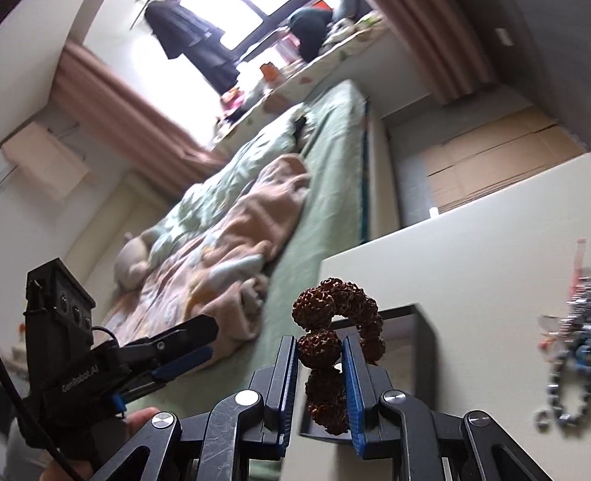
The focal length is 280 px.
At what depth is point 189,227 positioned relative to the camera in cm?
121.9

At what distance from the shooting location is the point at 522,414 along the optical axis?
12.4 cm

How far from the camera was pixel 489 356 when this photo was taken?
17.8cm

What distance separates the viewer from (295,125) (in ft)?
3.217

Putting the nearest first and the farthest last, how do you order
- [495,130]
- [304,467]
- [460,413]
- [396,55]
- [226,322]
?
[460,413] → [304,467] → [226,322] → [495,130] → [396,55]

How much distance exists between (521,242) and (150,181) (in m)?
2.642

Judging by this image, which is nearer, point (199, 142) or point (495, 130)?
point (495, 130)

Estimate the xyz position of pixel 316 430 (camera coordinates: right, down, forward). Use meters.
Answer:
(0.016, 0.162, 0.201)

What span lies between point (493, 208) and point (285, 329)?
0.324 metres

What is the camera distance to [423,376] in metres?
0.176

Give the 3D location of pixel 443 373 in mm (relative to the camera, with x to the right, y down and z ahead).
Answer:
(129, 114, 199)

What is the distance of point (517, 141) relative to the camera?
2.702 ft

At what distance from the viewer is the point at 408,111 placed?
4.969 feet

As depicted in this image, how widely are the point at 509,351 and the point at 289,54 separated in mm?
2547

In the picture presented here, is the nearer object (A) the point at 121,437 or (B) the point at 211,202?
(A) the point at 121,437

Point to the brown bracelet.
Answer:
(336,311)

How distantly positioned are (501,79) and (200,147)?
211.6 cm

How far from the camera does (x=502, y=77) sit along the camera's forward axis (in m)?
1.070
